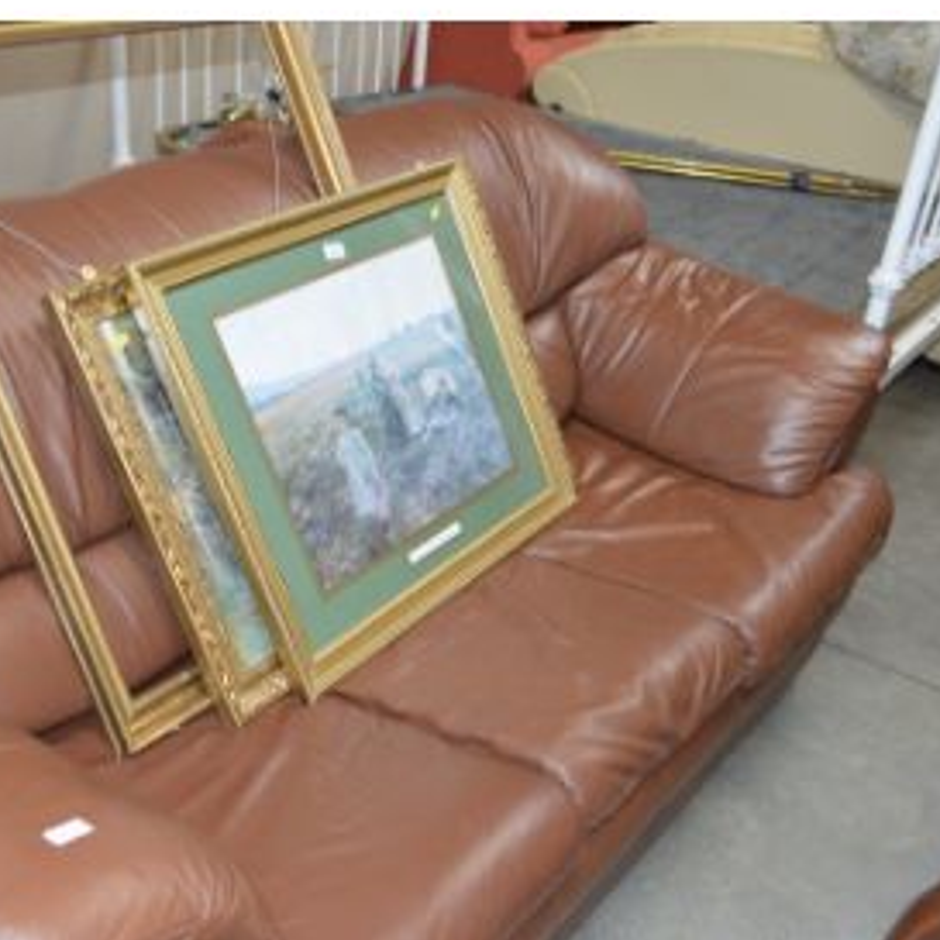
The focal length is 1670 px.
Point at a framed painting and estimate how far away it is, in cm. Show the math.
Pixel: (356, 408)
Edges: (321, 208), (397, 635)
Size in the image = sqrt((397 - 321)**2 + (635 - 208)**2) = 434 px
Actual size ~ 63.8 cm
Distance from the camera = focal length * actual size / size in the image = 1670 * 63.8 / 434 = 245.5 cm
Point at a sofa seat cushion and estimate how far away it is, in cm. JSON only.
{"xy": [352, 876], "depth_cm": 204.7}
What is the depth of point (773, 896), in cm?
266.9
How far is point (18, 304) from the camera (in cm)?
221.6
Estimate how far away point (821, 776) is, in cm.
293.8
